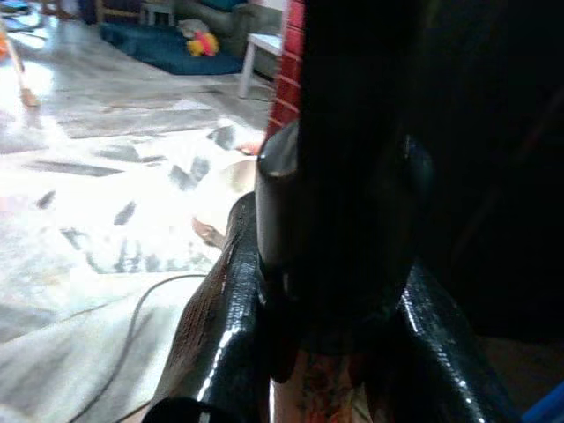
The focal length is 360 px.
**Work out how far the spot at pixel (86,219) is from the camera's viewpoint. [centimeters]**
119.5 centimeters.

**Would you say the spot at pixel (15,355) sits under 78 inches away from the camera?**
Yes.

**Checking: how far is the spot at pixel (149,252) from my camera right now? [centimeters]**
113.3 centimeters.

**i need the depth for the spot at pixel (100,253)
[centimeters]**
109.0 centimeters.

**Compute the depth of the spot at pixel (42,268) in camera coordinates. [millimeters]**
1007 millimeters.

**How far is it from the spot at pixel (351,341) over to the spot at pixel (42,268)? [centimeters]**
117.9 centimeters.

